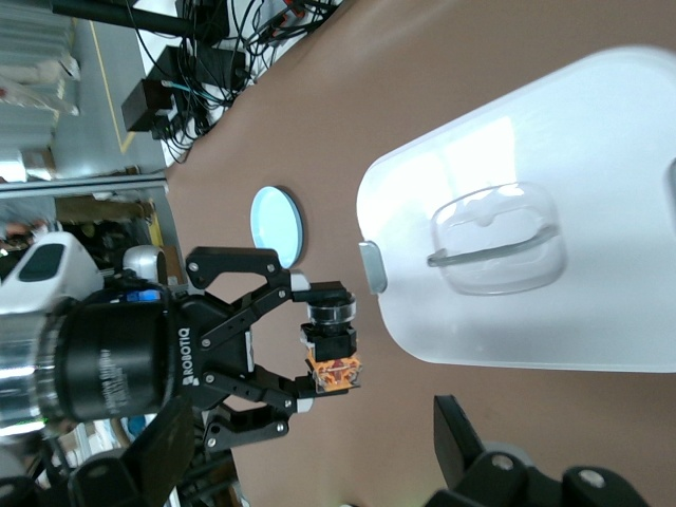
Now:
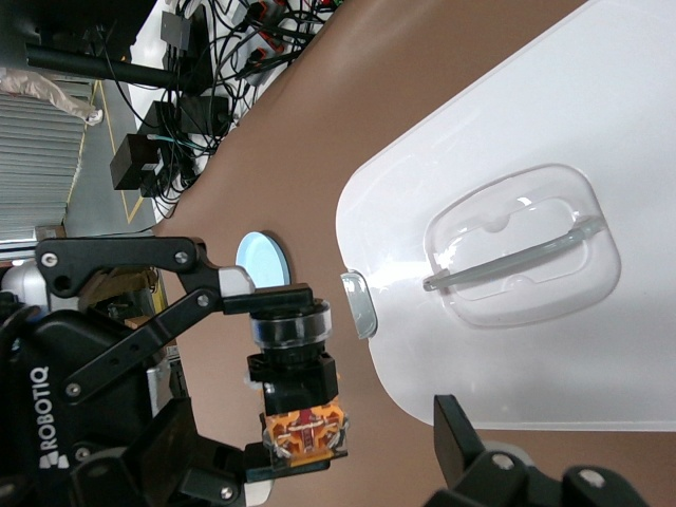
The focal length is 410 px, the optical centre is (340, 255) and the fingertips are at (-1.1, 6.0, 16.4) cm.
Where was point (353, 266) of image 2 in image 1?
[370, 238]
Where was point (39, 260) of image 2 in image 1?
[187, 266]
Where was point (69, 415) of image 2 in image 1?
[200, 356]
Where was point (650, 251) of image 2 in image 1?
[585, 254]
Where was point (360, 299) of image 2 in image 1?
[374, 264]
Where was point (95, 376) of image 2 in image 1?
[219, 335]
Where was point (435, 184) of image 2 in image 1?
[441, 183]
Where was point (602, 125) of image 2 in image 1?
[566, 161]
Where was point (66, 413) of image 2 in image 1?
[198, 354]
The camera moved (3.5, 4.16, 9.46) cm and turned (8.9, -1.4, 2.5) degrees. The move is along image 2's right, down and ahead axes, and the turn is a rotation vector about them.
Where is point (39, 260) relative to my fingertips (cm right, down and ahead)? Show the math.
Same point in image 1: (187, 266)
Lens distortion: small
With the camera's turn undone = (187, 266) rotated by (-8.9, 1.4, -2.5) degrees = (198, 337)
Shift in x = 198 - 39 = 159 px
Pixels from centre = 198 - 340 = -142 px
Depth = (focal length × move right - pixels from centre × move ahead) / shift = (410 × 3.5 - (-142) × 9.46) / 159 = (1435 - (-1343.32)) / 159 = 2778.32 / 159 = 17.5 cm
Right of the camera ≈ -13.0 cm
Down from the camera ≈ 0.2 cm
From the fingertips = (right, down, depth) - fingertips = (-13.0, 0.2, 17.5) - (-1.1, 6.0, 16.4) = (-11.9, -5.8, 1.1) cm
Would closing now pinch that exact spot? no
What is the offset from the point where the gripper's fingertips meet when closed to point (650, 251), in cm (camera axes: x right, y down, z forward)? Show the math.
Same point in image 1: (585, 254)
Lens distortion: small
With the camera's turn undone = (585, 254) rotated by (-8.9, 1.4, -2.5) degrees = (602, 307)
Shift in y = 307 - 251 = 56 px
Pixels from centre = 307 - 255 = 52 px
Depth = (focal length × move down - pixels from centre × move ahead) / shift = (410 × 4.16 - 52 × 9.46) / 56 = (1705.6 - 491.92) / 56 = 1213.68 / 56 = 21.7 cm
Right of the camera ≈ 16.6 cm
Down from the camera ≈ -0.2 cm
From the fingertips = (right, down, depth) - fingertips = (16.6, -0.2, 21.7) - (-1.1, 6.0, 16.4) = (17.7, -6.2, 5.3) cm
Would closing now pinch that exact spot? no
